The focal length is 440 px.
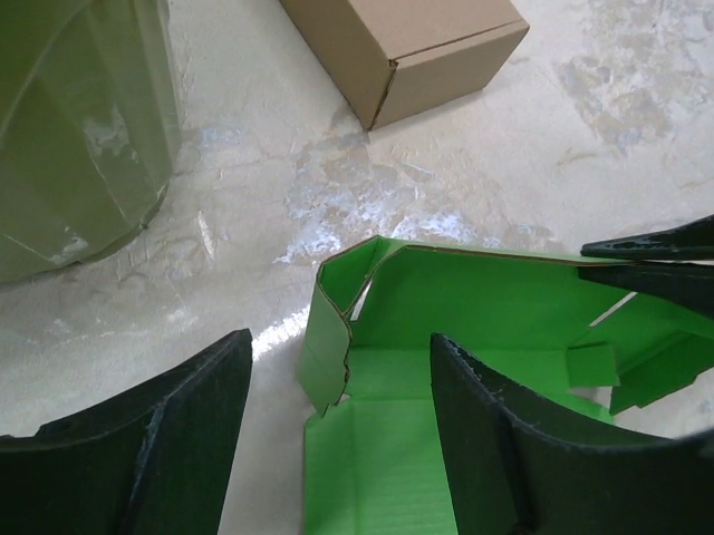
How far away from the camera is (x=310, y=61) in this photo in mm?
257

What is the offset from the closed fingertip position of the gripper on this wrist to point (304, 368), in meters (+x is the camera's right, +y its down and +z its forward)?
(-0.017, 0.017, 0.035)

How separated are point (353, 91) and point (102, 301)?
0.165 metres

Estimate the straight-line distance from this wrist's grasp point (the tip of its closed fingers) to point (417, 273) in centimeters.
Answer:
3.9

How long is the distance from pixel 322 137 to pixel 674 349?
20.3 cm

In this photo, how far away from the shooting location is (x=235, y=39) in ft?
0.818

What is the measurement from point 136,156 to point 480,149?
194 mm

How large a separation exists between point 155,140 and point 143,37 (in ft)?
0.138

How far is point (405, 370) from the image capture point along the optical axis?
21.0 cm

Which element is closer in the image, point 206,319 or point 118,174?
point 118,174

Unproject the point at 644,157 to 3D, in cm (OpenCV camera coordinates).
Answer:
(19.3, -7.8, 29.7)

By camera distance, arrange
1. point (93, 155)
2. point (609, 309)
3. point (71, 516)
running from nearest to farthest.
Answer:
point (71, 516), point (93, 155), point (609, 309)

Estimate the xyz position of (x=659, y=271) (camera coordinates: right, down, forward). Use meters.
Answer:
(0.093, 0.000, 0.135)

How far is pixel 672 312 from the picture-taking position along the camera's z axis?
0.599 ft

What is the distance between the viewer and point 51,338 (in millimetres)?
182

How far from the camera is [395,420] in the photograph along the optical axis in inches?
7.93

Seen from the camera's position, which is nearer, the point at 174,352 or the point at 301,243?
the point at 174,352

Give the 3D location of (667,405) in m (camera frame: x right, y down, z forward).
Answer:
(0.170, 0.075, 0.241)

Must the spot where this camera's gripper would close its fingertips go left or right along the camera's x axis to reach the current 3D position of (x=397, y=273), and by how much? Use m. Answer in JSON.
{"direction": "right", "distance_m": 0.021}

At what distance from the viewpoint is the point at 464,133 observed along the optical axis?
26.7cm

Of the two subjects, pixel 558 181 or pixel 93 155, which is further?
pixel 558 181

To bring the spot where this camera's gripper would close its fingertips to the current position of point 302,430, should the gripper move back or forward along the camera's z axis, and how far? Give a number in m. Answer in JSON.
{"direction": "forward", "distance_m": 0.046}

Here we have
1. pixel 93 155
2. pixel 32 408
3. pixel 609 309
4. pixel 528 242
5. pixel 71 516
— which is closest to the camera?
pixel 71 516

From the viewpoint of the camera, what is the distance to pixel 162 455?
0.081 metres

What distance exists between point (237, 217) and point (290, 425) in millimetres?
103

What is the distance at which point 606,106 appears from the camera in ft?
0.996

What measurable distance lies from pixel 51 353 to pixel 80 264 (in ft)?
0.131
